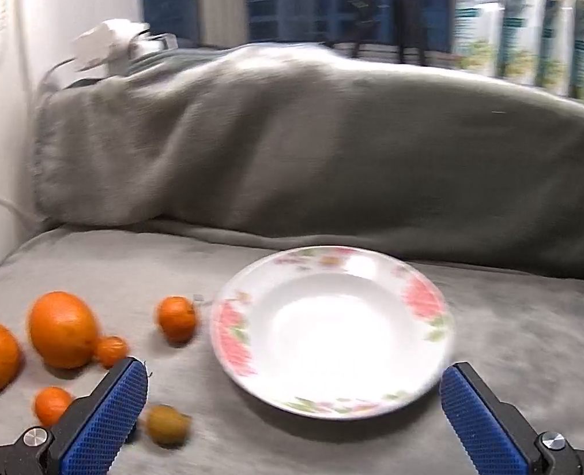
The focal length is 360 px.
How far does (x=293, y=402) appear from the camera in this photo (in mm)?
193

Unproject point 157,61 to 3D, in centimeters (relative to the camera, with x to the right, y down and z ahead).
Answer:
(-14.3, -19.1, 32.9)

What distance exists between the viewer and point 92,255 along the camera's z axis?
0.383 meters

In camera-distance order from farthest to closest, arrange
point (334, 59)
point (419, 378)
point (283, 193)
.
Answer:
point (283, 193) → point (334, 59) → point (419, 378)

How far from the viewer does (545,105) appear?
254 millimetres

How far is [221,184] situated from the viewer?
1.252 ft

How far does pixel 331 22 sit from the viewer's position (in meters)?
0.963

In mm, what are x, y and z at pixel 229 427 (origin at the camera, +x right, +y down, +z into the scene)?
(-41, 123, 205)

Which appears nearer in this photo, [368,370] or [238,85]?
[368,370]

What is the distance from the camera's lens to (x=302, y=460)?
0.182 m

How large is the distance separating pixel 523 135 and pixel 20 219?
2.091 feet

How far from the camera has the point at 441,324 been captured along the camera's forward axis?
9.56 inches

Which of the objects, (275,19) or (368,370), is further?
(275,19)

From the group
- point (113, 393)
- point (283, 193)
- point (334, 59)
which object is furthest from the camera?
point (283, 193)

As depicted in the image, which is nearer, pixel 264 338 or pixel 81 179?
pixel 264 338

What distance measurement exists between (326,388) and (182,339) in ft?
0.396

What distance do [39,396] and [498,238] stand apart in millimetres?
431

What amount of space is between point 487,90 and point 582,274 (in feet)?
0.785

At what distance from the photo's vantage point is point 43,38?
0.377 metres

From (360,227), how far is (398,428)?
21.8 cm

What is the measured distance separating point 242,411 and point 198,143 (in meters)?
0.256

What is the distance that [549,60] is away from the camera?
35.9 cm

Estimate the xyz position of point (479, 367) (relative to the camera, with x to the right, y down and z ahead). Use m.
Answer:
(0.145, 0.098, 0.233)
